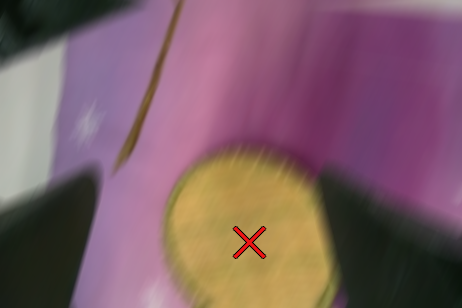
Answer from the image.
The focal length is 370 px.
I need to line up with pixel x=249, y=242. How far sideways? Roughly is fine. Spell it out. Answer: Thirty-six millimetres right.
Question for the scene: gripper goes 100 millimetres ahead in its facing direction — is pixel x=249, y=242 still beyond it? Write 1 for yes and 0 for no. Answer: 0
